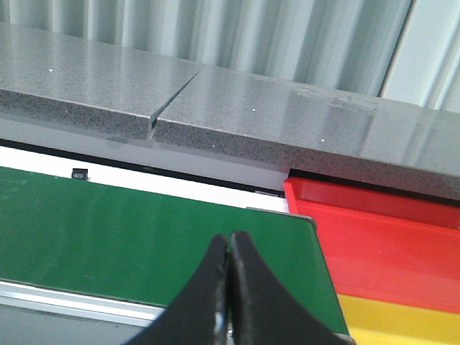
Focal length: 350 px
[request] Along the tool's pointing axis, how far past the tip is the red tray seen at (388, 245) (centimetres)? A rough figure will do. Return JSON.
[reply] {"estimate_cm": 33}
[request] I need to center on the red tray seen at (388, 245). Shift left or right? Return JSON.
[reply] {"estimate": "right"}
